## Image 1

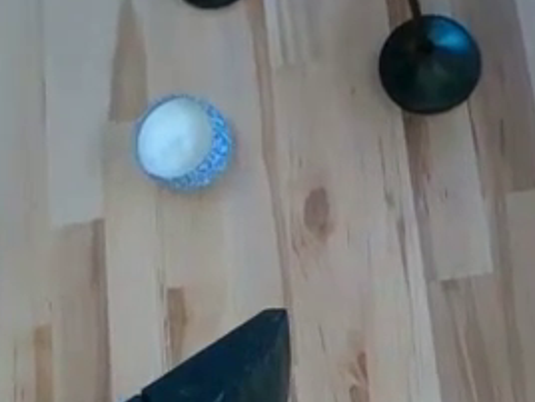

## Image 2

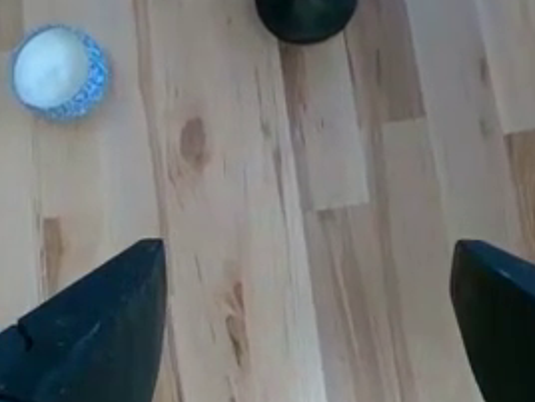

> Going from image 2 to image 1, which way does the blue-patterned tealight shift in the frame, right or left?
right
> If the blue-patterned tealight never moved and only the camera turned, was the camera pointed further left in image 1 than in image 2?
yes
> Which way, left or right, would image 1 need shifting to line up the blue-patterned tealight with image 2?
left
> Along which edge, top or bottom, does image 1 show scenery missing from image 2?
top
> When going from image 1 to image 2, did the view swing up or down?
down
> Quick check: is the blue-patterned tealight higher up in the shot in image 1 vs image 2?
no
